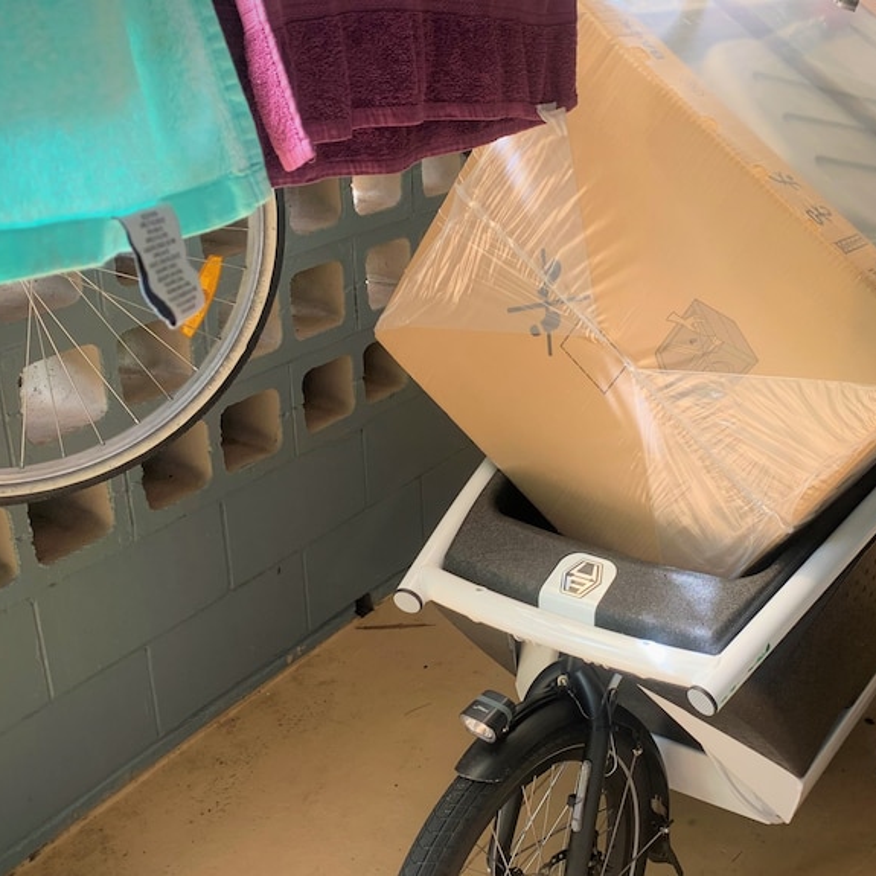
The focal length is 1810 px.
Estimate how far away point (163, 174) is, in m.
1.512
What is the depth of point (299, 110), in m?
1.568
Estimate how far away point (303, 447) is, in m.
2.782
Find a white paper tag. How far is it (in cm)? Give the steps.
Pixel: (163, 264)
Opposite edges: (145, 211), (183, 320)
Apparent size = sqrt((183 - 145)**2 + (320 - 211)**2) = 115 px
Actual size ~ 9.5 cm
Depth = focal length * actual size / apparent size = 1810 * 9.5 / 115 = 149.5 cm
